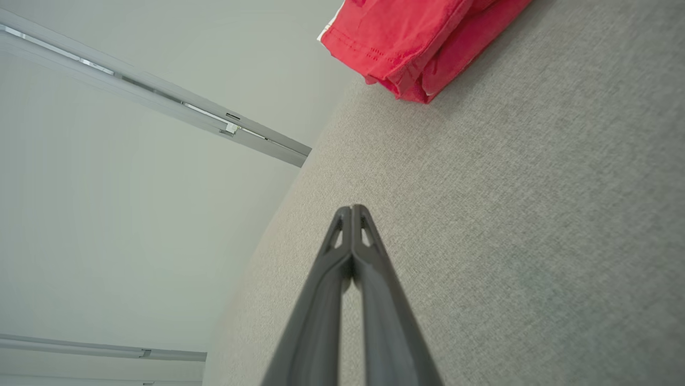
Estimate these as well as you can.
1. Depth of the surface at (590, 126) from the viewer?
Around 4.1 inches.
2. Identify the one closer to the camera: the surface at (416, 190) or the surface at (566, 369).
The surface at (566, 369).
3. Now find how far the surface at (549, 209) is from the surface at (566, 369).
They're about 2.4 inches apart.
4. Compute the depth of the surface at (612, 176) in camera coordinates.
Depth: 3.7 inches.
